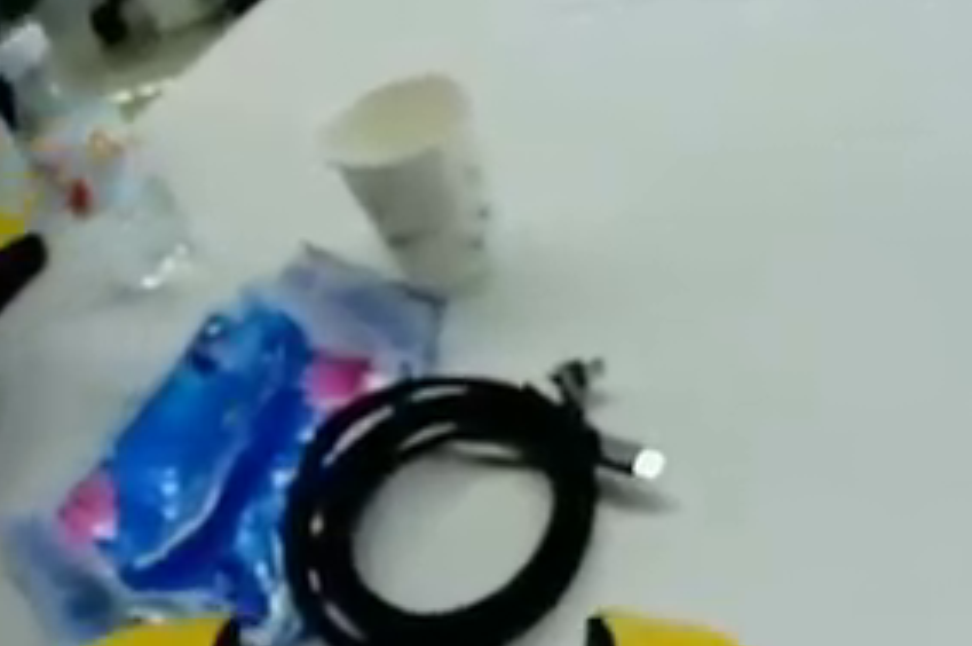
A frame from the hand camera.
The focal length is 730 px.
> what depth is the cup at (x=403, y=142) at
11.5 inches.
> what depth is the blue packet at (x=166, y=530) at
9.3 inches.
> what depth is the bottle at (x=73, y=135) at
14.4 inches.
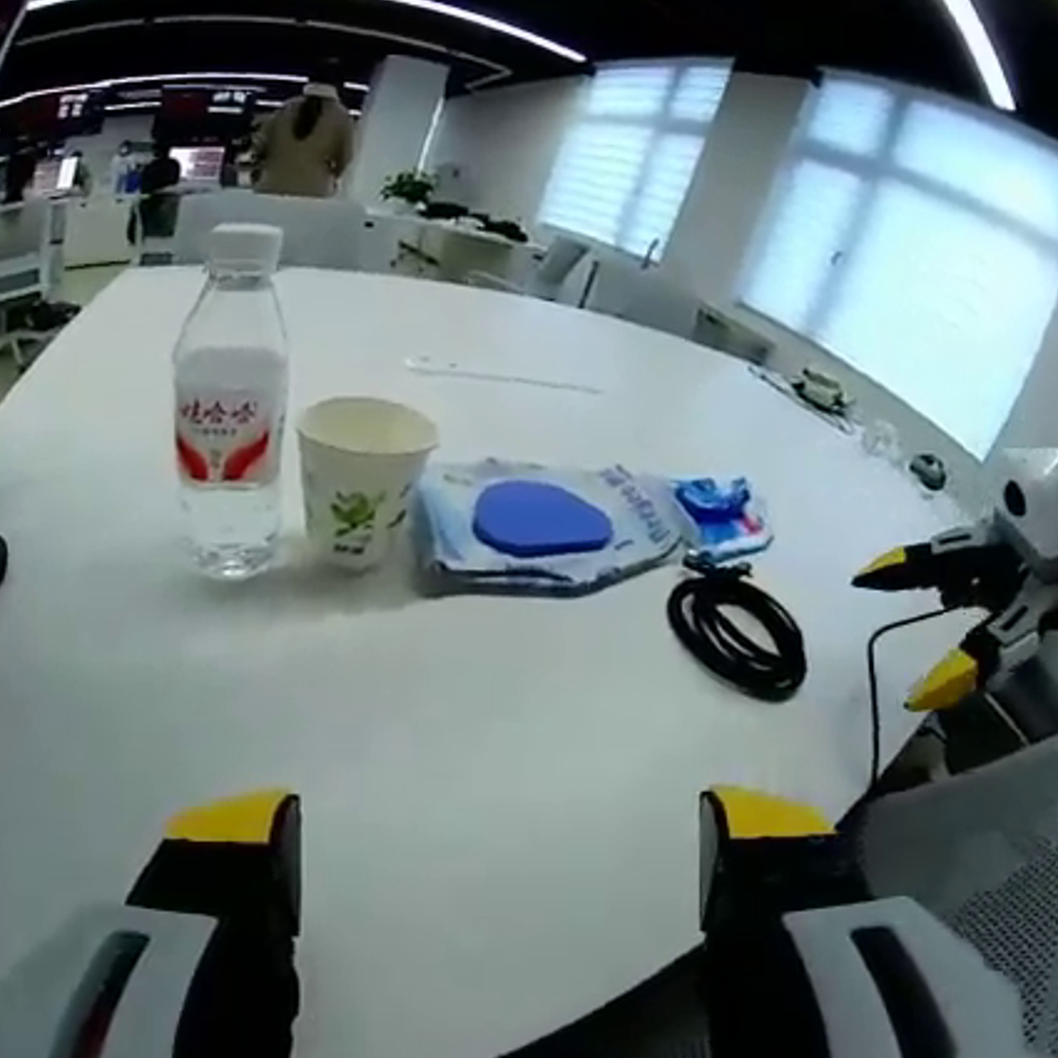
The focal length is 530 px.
> what depth is the bottle at (x=232, y=337) at
7.0 inches.
> what depth is the paper cup at (x=367, y=461) at
9.2 inches.
